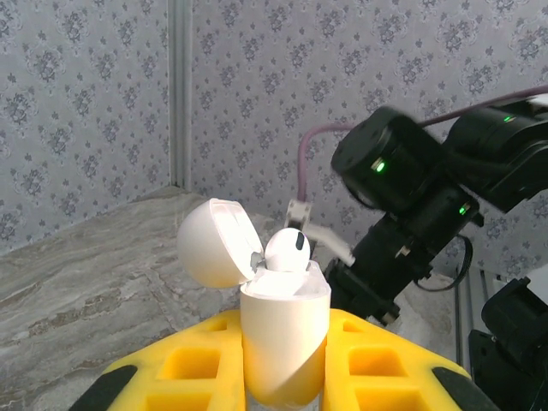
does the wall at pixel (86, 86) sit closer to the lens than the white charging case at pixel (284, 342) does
nope
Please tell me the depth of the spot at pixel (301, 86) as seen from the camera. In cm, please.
72.9 cm
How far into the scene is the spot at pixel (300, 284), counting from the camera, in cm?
7.7 cm
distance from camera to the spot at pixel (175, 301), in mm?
508 mm
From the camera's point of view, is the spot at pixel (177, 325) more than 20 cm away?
yep
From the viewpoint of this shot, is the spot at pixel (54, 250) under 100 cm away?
yep
